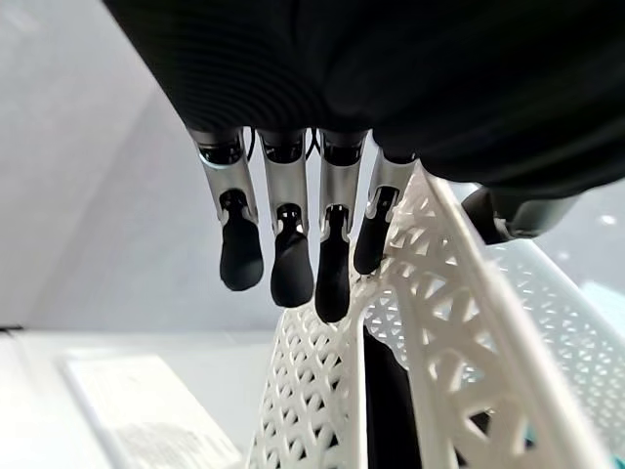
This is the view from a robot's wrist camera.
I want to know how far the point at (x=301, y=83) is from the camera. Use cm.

6.3 centimetres

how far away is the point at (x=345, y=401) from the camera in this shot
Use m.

0.098 metres

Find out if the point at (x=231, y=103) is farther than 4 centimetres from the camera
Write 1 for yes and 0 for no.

1

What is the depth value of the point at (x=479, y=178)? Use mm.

68 millimetres

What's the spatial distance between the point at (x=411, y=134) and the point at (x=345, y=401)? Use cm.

8.1 centimetres

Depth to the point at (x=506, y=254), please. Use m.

0.186 metres

